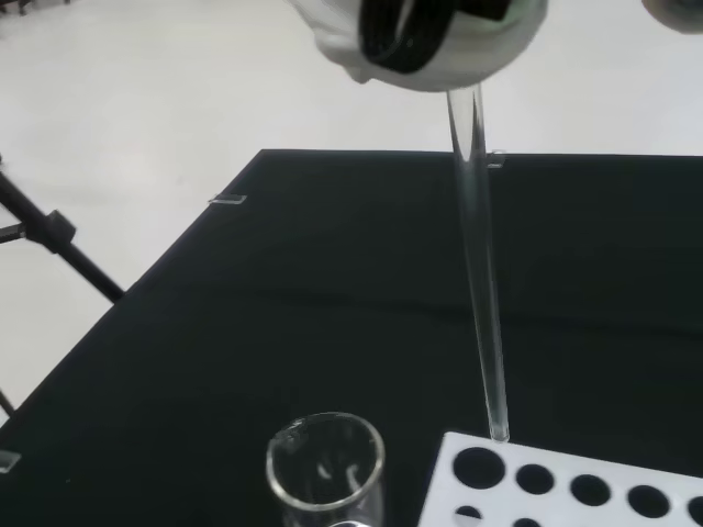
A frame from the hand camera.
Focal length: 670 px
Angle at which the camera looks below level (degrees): 34 deg
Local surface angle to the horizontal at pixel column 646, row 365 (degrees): 0 deg
